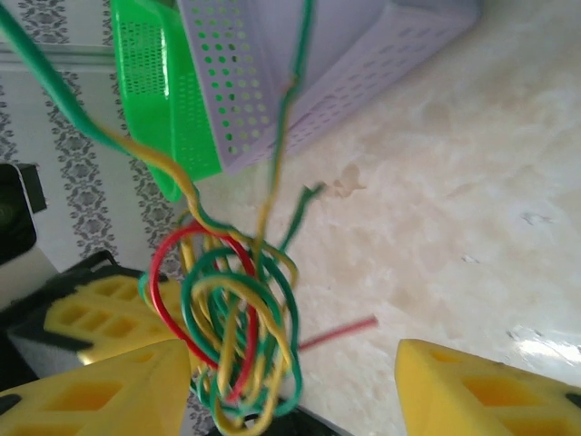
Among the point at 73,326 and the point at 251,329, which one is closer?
the point at 251,329

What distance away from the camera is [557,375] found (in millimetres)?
207

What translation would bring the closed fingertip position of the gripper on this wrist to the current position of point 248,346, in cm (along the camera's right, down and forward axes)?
(-1.4, 0.3, 1.6)

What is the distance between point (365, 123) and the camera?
29.9 cm

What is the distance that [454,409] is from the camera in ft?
0.202

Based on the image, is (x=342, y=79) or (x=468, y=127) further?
(x=468, y=127)

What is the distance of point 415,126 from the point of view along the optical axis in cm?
25.7

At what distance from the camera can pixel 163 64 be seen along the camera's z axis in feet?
2.363

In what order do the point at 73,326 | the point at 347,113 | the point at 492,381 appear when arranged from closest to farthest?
1. the point at 492,381
2. the point at 73,326
3. the point at 347,113

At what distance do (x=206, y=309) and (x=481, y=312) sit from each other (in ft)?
0.676

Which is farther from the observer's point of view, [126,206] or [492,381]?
[126,206]

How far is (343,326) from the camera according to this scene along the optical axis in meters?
0.385

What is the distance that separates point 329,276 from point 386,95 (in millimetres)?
198

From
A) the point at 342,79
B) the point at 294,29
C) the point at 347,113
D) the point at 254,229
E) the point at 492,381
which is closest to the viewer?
the point at 492,381

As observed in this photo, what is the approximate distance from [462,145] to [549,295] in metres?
0.103

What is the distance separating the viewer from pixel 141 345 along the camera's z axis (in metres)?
0.123

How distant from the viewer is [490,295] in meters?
0.233

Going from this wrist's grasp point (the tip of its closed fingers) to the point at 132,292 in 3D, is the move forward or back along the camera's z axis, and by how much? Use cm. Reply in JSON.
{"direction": "forward", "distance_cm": 6.2}

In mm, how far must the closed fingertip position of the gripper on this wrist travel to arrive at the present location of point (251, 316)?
20

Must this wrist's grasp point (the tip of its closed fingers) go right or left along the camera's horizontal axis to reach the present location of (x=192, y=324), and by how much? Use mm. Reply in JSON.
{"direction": "left", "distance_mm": 31}

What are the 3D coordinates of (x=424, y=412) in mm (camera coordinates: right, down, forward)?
(28, 40, 75)

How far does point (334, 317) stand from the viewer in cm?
39.8

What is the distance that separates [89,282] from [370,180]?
0.226 meters

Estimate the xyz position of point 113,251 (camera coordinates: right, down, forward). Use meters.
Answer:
(-0.375, 0.062, 0.750)

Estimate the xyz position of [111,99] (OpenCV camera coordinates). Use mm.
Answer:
(-404, -275, 797)

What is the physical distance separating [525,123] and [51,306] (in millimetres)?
250

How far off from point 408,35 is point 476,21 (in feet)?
0.159
